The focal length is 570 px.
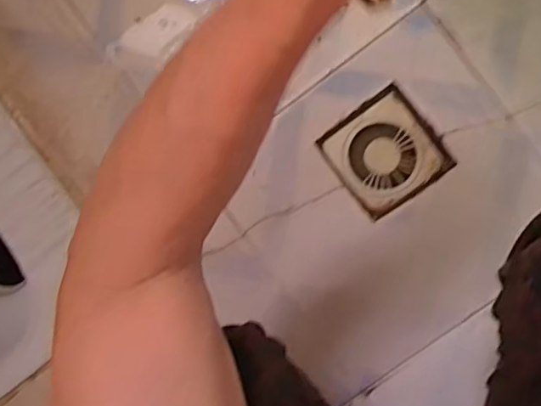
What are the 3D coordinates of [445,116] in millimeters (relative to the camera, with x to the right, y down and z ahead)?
(188, -93, 616)

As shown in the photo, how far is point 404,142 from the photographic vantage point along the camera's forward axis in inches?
24.62

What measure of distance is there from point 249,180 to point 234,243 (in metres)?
0.072

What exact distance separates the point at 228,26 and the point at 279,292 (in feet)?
1.493

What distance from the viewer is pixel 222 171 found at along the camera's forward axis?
0.248m

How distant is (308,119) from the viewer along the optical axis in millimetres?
622

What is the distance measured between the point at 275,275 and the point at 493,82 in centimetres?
31.4

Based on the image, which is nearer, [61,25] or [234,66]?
[234,66]

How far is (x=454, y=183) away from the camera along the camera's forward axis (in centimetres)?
62.1

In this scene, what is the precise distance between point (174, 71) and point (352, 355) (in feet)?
1.607

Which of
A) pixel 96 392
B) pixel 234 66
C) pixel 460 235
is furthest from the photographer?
pixel 460 235

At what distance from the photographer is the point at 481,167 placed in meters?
0.618

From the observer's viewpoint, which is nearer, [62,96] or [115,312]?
[115,312]

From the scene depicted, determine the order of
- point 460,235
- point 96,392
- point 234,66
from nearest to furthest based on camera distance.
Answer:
point 234,66 → point 96,392 → point 460,235

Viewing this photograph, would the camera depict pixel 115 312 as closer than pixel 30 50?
Yes

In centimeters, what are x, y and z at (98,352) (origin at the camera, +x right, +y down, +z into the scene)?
(-7.7, 6.6, 25.3)

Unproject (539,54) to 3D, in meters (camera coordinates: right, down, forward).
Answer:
(0.283, -0.157, 0.605)

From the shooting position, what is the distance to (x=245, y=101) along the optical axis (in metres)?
0.224

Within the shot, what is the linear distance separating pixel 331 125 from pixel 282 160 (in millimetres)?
66

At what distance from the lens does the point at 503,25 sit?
60.3 cm

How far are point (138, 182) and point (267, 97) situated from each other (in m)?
0.066

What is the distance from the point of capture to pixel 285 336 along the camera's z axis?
2.108 feet

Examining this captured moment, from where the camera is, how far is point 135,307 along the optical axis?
25.1 cm
